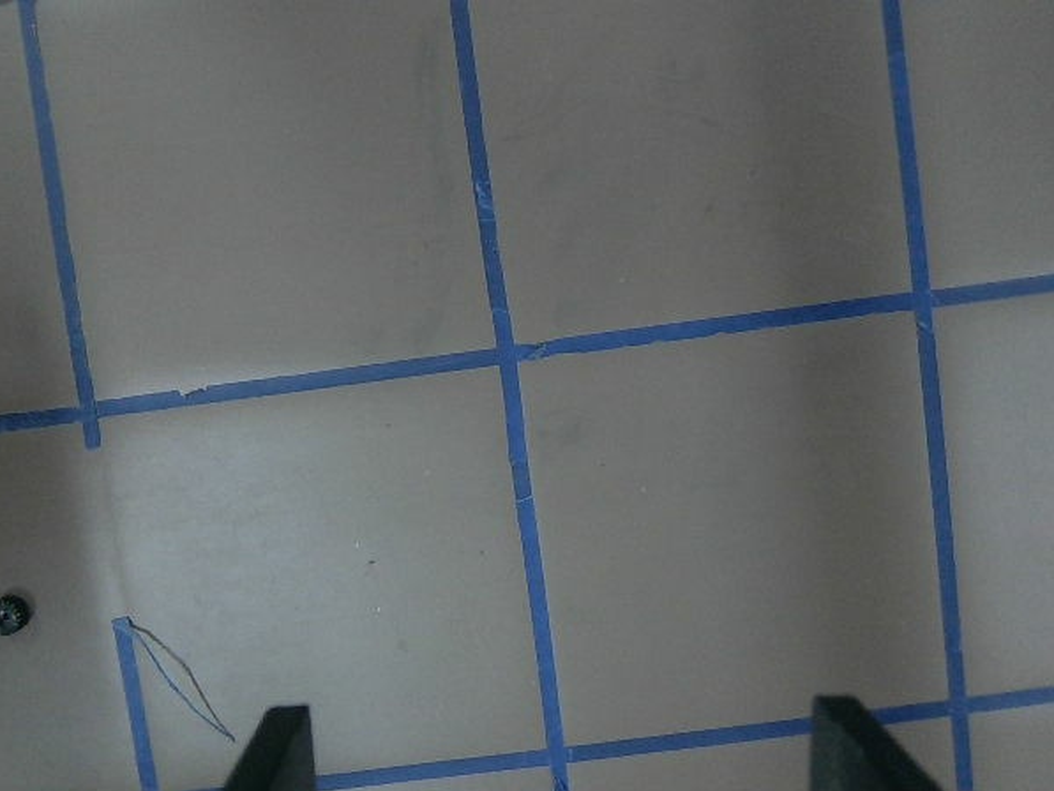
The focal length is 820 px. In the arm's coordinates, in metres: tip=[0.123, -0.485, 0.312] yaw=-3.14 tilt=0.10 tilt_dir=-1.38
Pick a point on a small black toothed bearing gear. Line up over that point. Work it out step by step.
Small black toothed bearing gear: at (7, 613)
Where the gripper would land: (530, 518)
Offset right in the picture ≈ -0.309 m
Offset up in the picture ≈ -0.050 m
Picture right, in the arm's axes = (cos(yaw), sin(yaw)) = (cos(-3.14), sin(-3.14)) = (-1.000, -0.002)
Picture up, in the arm's axes = (-sin(yaw), cos(yaw)) = (0.002, -1.000)
Move = offset right × picture right + offset up × picture up = -0.309 × (-1.000, -0.002) + (-0.050) × (0.002, -1.000) = (0.309, 0.051) m
New position = tip + move = (0.123, -0.485) + (0.309, 0.051) = (0.432, -0.434) m
Length of the move = √(0.309² + 0.051²) = 0.313 m
Lined up before moving (within 0.02 m)? 0.313 ≥ 0.02, so no
